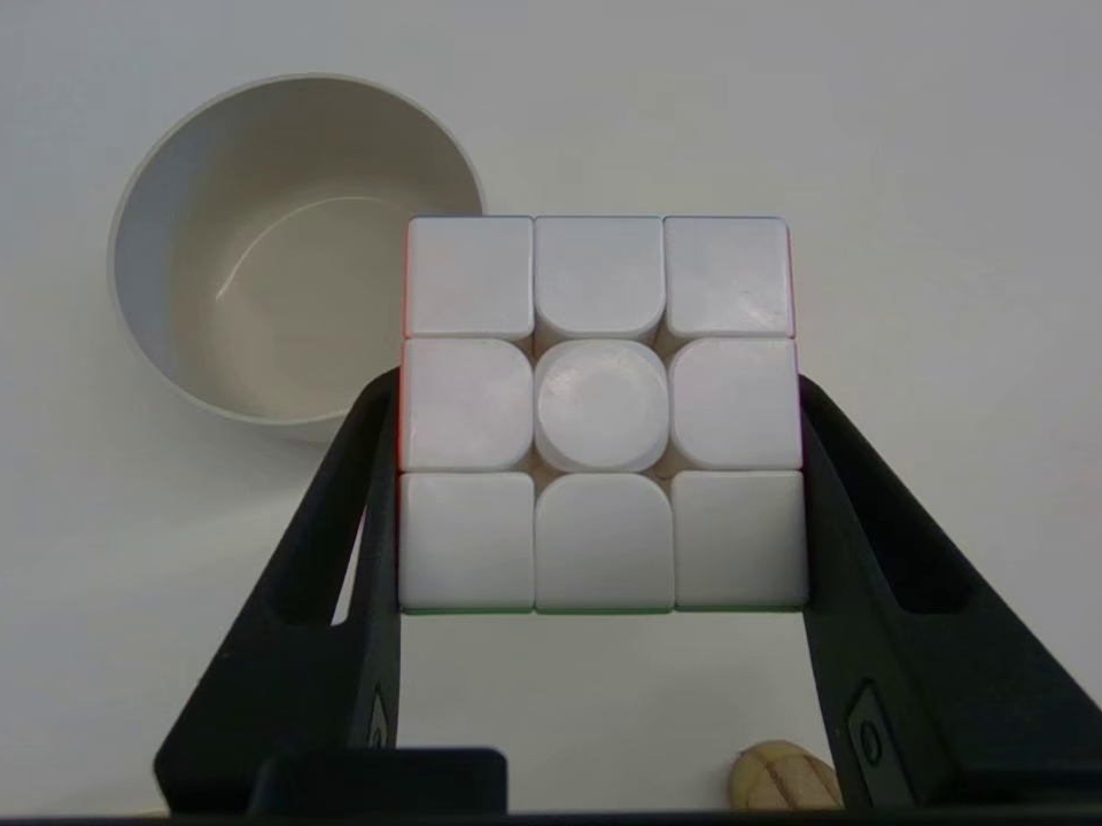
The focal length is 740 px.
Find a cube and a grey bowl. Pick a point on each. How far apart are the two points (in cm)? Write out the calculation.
Cube: at (600, 413), depth: about 10.8 cm
Grey bowl: at (274, 252), depth: about 27.8 cm
Offset in the image plane: about 12.5 cm
Depth offset = 27.8 - 10.8 = 17.0 cm
Total distance = sqrt(offset in the image plane^2 + depth offset^2) = sqrt(12.5^2 + 17.0^2) = 21.1 cm
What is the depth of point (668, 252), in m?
0.12
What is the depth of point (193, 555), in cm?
25.9
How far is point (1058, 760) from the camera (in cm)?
6.5
